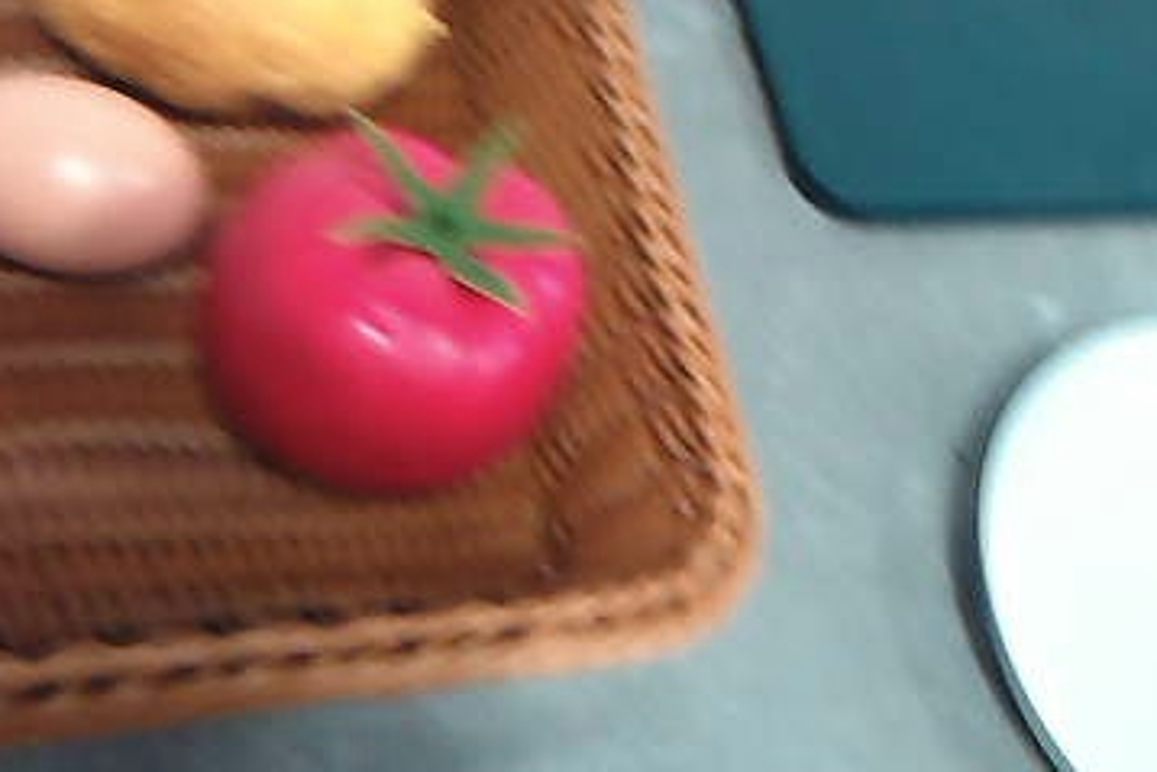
- If a tape measure were stretched from the egg seen at <69, 179> to the tomato seen at <392, 302>, which way would it unroll in the image, left or right? Return JSON.
- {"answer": "right"}
- If fog creeps into the image from the bottom edge, which of the egg seen at <69, 179> or the tomato seen at <392, 302> is swallowed first? Return JSON.
- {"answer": "the tomato"}
- Measuring sideways from the basket seen at <11, 537>, which edge of the frame, right or left, could a ruler reach in the shortest distance? Return JSON.
- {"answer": "left"}
- In a left-to-right mirrored copy of this picture, which half holds the part of the basket seen at <11, 537>: left or right? Return JSON.
- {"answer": "right"}
